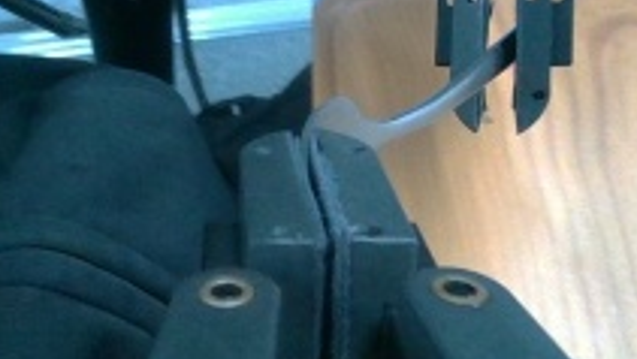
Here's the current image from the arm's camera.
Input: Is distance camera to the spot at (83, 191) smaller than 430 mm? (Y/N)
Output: Y
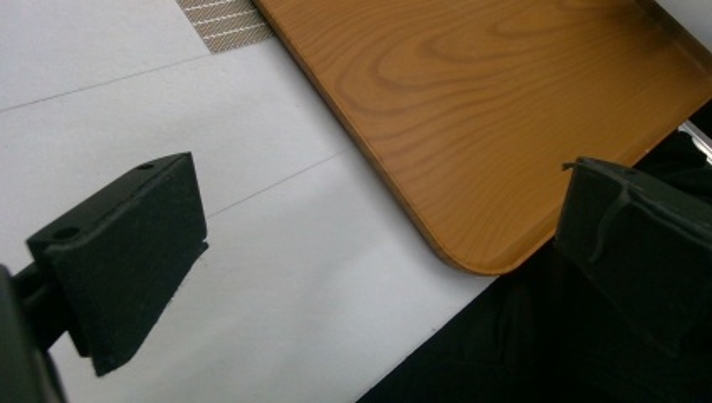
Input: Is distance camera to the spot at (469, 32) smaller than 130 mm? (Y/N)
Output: N
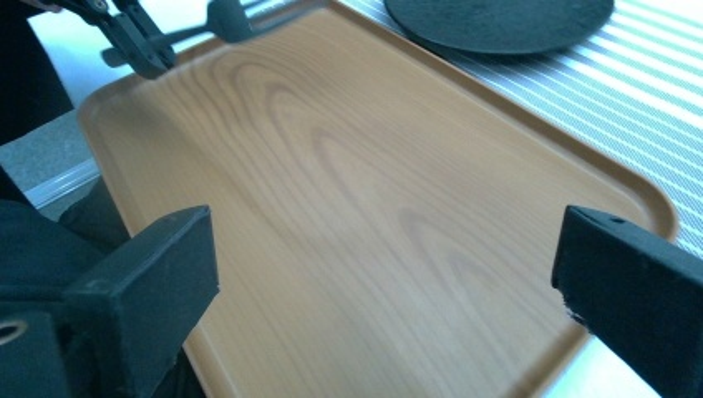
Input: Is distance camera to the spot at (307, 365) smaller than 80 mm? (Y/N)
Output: N
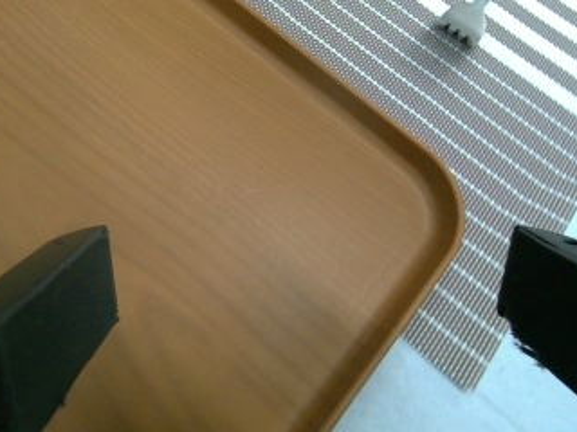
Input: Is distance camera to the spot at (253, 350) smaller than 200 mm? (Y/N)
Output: Y
